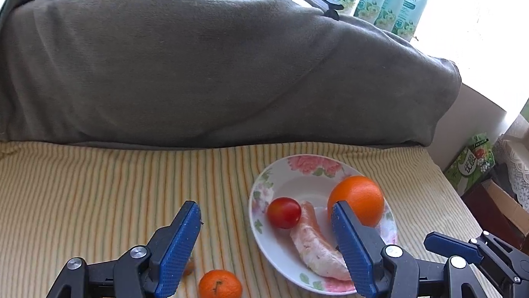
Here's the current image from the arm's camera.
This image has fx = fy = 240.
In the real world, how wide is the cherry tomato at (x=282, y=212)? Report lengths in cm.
I'd say 3.3cm.
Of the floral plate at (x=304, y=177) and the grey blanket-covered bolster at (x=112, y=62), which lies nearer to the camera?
The grey blanket-covered bolster is in front.
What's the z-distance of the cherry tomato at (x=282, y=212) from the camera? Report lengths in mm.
The cherry tomato at (x=282, y=212) sits about 220mm away.
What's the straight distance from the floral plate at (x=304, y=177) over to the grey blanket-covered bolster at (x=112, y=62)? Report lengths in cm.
Around 25.3cm, point to point.
